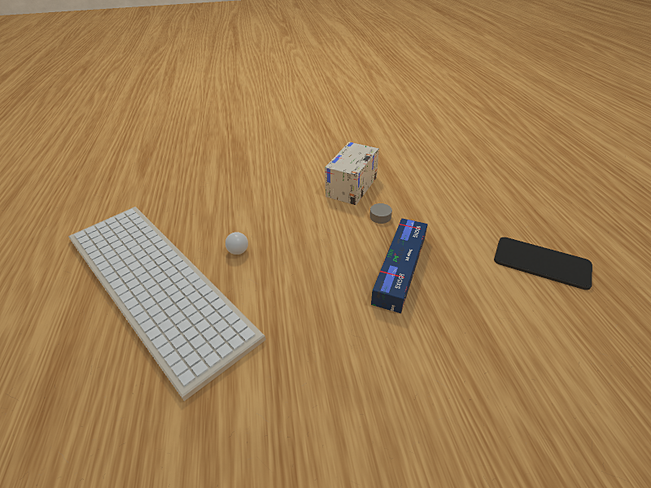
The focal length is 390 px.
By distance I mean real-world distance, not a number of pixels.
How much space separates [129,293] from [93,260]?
117 millimetres

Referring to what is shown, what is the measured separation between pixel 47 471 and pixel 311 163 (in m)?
0.717

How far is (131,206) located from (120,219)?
64mm

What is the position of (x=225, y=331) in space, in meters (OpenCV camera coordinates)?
(-0.143, 0.124, 0.550)

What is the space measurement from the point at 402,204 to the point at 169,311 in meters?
0.480

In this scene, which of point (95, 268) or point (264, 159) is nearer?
point (95, 268)

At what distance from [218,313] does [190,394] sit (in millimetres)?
123

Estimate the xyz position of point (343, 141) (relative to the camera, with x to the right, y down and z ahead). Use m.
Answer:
(0.047, -0.266, 0.998)

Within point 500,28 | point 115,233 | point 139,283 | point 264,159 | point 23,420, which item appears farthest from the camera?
point 500,28

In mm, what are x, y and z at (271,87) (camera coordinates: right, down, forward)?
(-180, -521, 1286)

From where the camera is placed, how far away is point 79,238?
70.8cm

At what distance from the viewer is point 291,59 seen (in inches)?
58.86

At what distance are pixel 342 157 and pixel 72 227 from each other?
1.813ft

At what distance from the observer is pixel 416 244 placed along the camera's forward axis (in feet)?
2.130

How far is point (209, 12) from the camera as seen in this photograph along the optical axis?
2131 millimetres

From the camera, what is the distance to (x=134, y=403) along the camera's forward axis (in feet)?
1.614

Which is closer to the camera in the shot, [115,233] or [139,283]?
[139,283]

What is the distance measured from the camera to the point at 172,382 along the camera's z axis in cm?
49.9

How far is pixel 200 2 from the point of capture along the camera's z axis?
2.331 meters

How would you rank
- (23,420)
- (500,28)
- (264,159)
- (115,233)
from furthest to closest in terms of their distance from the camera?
(500,28) > (264,159) > (115,233) > (23,420)

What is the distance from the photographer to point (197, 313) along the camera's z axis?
1.886 ft

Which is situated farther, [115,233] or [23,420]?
[115,233]

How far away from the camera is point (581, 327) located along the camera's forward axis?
22.13 inches
